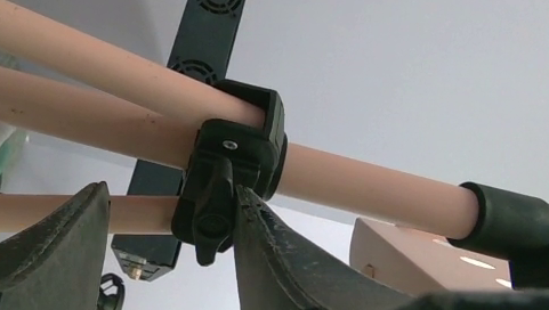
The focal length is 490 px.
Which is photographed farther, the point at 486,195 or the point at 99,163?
the point at 99,163

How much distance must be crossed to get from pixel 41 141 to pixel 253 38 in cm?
61.1

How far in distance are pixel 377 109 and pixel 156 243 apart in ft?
1.792

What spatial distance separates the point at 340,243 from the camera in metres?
1.158

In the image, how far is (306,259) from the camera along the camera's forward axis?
0.091m

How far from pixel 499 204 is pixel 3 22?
165 millimetres

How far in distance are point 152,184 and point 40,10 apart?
49.6 centimetres

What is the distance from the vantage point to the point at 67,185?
1.007m

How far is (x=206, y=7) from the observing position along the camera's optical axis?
14.71 inches

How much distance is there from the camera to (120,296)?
2.232ft

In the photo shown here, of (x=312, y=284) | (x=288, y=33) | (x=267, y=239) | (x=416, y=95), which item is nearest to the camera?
(x=312, y=284)

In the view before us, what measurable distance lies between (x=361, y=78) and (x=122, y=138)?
0.613 meters

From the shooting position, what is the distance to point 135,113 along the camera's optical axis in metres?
0.155

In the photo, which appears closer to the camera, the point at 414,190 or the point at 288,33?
the point at 414,190

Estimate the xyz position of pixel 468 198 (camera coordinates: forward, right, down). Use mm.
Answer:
(182, 65, 15)

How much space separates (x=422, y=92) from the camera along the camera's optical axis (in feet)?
2.459

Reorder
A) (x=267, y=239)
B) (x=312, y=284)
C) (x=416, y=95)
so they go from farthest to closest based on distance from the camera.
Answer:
(x=416, y=95) → (x=267, y=239) → (x=312, y=284)

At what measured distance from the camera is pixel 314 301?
0.069m

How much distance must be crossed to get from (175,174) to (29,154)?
2.709 feet

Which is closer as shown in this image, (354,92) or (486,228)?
(486,228)

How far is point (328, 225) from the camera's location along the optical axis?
1.169 metres

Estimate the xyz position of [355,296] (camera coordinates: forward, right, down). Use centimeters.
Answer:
(7.2, 1.1, 2.0)

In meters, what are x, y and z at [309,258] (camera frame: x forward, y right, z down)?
(0.091, 0.006, 0.018)
